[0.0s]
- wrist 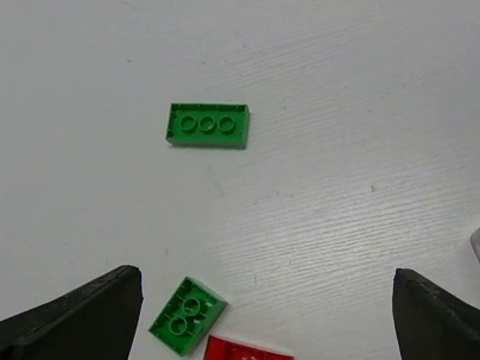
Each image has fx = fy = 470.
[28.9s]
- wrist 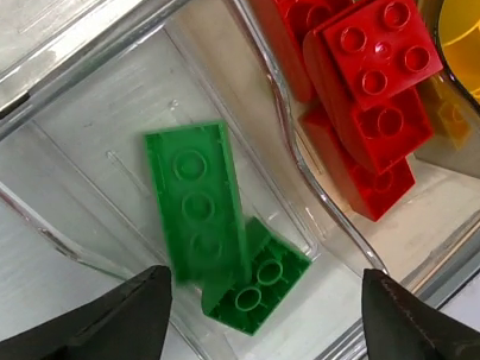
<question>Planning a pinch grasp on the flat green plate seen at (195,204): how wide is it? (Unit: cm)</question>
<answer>3.1</answer>
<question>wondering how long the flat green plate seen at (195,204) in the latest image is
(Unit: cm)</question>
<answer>6.2</answer>
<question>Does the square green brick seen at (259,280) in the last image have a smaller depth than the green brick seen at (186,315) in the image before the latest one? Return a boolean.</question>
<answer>True</answer>
